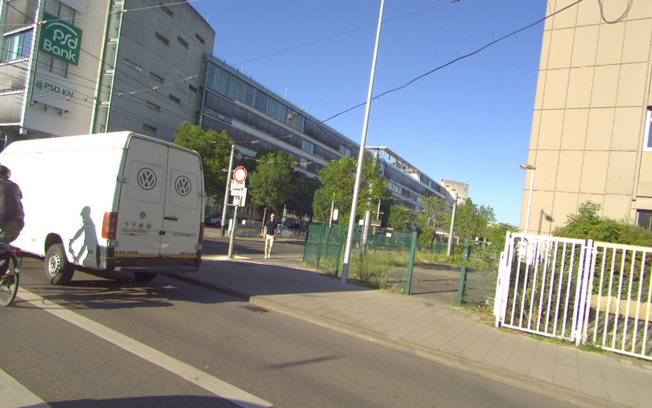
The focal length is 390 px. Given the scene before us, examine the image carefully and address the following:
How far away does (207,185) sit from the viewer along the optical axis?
7151 mm

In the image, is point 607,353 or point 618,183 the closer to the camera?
point 607,353

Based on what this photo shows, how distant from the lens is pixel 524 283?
930 centimetres

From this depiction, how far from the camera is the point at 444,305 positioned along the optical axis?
9929 mm

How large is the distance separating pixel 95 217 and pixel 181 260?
145cm

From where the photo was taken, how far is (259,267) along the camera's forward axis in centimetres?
1293

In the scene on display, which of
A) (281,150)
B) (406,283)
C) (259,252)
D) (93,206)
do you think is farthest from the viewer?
(281,150)

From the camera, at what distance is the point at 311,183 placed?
218ft

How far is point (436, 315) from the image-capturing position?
844cm

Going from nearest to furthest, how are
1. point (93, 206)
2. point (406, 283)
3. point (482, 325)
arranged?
point (93, 206), point (482, 325), point (406, 283)

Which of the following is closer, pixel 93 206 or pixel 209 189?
pixel 93 206

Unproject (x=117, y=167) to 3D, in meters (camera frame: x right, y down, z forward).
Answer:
(-3.20, -0.53, 5.99)

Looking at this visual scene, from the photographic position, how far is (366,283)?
11.6 meters

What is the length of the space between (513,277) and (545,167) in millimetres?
16153

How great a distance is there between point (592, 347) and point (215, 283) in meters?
7.60

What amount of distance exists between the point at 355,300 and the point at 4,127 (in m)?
48.7

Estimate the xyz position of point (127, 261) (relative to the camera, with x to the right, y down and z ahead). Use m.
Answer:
(-2.97, 0.83, 5.75)

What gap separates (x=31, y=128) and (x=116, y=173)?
41681mm

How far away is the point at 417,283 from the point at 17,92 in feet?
150

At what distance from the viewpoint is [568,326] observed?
867cm

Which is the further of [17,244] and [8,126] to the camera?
[8,126]

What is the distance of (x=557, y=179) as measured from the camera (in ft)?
74.4

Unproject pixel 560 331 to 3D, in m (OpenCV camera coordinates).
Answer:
(5.15, 2.70, 8.47)
